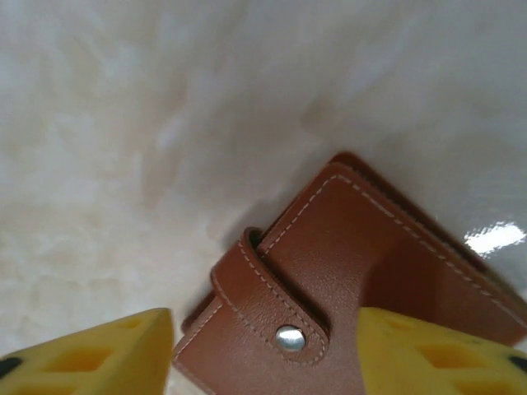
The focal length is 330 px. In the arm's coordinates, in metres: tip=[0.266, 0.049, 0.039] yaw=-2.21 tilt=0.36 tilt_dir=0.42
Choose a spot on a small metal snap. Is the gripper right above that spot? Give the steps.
Small metal snap: at (289, 337)
Going straight down, the gripper lands at: (274, 305)
Error right in the image ≈ 0.005 m
Error up in the image ≈ -0.011 m
Image right, in the arm's axes = (cos(yaw), sin(yaw)) = (cos(-2.21), sin(-2.21)) = (-0.597, -0.803)
Image up, in the arm's axes = (-sin(yaw), cos(yaw)) = (0.803, -0.597)
Move = error right × image right + error up × image up = 0.005 × (-0.597, -0.803) + (-0.011) × (0.803, -0.597) = (-0.012, 0.003) m
New position = tip + move = (0.266, 0.049) + (-0.012, 0.003) = (0.254, 0.052) m
Distance to move = √((-0.012)² + 0.003²) = 0.012 m
Lined up (within 0.02 m)? 0.012 < 0.02, so yes
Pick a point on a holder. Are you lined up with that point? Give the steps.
Holder: at (346, 271)
Going straight down, the gripper lands at: (274, 305)
Error right in the image ≈ 0.020 m
Error up in the image ≈ 0.011 m
Image right, in the arm's axes = (cos(yaw), sin(yaw)) = (cos(-2.21), sin(-2.21)) = (-0.597, -0.803)
Image up, in the arm's axes = (-sin(yaw), cos(yaw)) = (0.803, -0.597)
Move = error right × image right + error up × image up = 0.020 × (-0.597, -0.803) + 0.011 × (0.803, -0.597) = (-0.003, -0.023) m
New position = tip + move = (0.266, 0.049) + (-0.003, -0.023) = (0.263, 0.026) m
Distance to move = √((-0.003)² + (-0.023)²) = 0.023 m
Lined up (within 0.02 m)? 0.023 ≥ 0.02, so no
